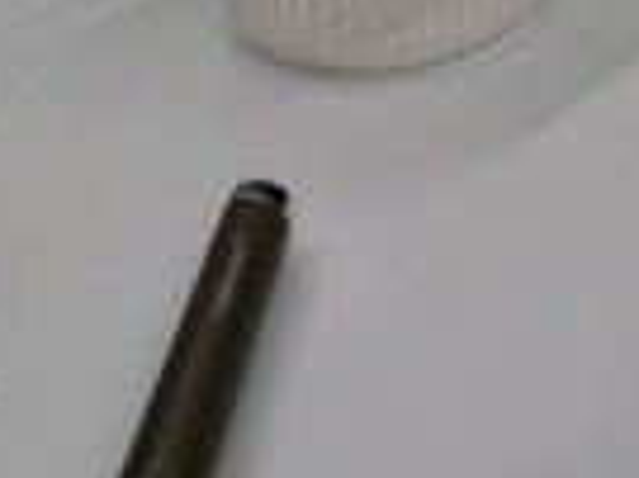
Input: How far back from the lens is the point at <310, 7>? Round it. Don't use digits.
Output: Thirty-four centimetres.
Input: What's the 3D distance the point at <281, 59> to the point at <598, 428>? Round it. Don't use digits.
Output: Nineteen centimetres.
Input: distance camera the point at <598, 428>
Round it. Don't use digits.
Output: Twenty-three centimetres.
